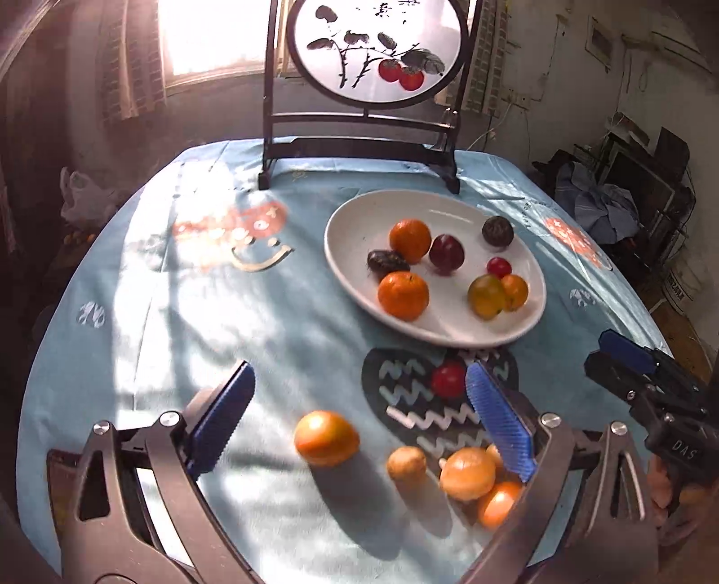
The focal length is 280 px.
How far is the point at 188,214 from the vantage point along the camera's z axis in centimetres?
32.0

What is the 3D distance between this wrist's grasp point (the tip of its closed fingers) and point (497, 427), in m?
0.07

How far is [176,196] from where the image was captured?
35.4cm

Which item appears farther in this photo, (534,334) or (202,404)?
(534,334)

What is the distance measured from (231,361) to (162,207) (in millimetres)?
290

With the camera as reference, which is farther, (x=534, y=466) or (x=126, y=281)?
(x=126, y=281)

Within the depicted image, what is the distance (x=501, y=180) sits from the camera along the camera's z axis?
0.55 metres

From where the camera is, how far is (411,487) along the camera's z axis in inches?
5.98

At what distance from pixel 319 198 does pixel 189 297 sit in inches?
9.01

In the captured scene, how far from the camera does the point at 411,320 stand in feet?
0.78

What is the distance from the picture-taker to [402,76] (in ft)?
1.21

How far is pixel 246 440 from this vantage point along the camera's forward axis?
16.2 cm

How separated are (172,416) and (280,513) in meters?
0.13

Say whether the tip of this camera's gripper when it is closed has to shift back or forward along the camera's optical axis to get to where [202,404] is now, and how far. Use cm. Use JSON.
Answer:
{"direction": "back", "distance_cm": 5.6}

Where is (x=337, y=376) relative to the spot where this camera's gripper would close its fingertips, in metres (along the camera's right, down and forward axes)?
(-0.017, 0.038, 0.080)

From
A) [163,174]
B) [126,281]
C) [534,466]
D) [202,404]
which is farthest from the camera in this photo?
[163,174]

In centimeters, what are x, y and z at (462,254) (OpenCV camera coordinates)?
(11.0, -3.3, 28.2)

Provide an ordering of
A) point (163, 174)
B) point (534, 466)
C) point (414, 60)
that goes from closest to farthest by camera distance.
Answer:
point (534, 466) → point (414, 60) → point (163, 174)

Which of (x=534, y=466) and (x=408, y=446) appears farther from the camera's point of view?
(x=408, y=446)

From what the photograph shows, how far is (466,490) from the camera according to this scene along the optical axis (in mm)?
129

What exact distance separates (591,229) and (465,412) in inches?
41.98

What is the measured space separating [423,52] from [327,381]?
500 millimetres

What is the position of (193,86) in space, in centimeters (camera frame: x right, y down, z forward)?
(-64.5, -77.4, 72.0)

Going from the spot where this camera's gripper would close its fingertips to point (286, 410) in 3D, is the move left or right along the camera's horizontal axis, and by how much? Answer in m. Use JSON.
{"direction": "left", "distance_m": 0.054}

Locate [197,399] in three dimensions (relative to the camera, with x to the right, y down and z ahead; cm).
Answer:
(-5.6, 3.9, 7.7)

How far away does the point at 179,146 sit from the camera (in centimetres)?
87.1

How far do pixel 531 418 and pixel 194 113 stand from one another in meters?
1.26
